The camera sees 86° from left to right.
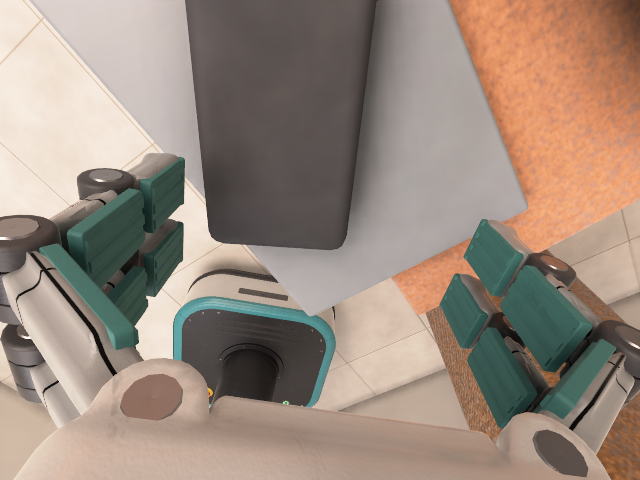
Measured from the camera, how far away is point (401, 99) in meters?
0.16

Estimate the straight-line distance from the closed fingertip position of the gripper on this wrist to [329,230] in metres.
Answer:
0.02

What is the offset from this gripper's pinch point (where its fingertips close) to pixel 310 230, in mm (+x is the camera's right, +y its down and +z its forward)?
(-7, -4, 17)

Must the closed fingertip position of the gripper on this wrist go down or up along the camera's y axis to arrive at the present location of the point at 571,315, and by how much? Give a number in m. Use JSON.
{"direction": "down", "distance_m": 0.021}

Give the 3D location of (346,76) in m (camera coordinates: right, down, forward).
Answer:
(0.010, -0.063, 0.132)

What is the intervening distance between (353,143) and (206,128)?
0.06 meters

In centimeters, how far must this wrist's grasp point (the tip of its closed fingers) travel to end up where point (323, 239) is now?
1.9

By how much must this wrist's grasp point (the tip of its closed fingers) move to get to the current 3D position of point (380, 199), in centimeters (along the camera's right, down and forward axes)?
(3.0, -2.2, 4.1)

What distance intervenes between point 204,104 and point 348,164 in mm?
64

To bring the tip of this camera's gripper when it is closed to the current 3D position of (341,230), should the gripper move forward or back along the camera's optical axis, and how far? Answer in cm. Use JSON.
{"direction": "forward", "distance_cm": 1.8}

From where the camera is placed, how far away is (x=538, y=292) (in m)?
0.10

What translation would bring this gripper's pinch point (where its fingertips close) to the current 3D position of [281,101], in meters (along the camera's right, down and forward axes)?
(-0.018, -0.055, -0.012)

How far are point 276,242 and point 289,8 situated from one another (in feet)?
0.32

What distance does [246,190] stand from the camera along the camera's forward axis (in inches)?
6.13

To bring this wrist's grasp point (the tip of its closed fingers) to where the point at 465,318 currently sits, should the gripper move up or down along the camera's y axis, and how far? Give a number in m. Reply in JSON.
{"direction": "down", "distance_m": 0.033}

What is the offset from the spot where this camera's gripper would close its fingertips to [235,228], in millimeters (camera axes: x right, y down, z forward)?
(-43, -5, 17)

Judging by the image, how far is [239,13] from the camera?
122 mm

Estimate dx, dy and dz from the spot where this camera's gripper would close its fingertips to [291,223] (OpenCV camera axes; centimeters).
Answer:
(-1.6, -0.7, 1.5)

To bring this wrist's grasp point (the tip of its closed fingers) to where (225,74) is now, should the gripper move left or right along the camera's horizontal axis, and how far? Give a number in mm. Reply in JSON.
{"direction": "left", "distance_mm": 39}

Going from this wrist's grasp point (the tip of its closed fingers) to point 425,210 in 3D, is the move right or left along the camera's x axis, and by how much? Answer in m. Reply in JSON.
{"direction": "right", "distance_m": 0.056}
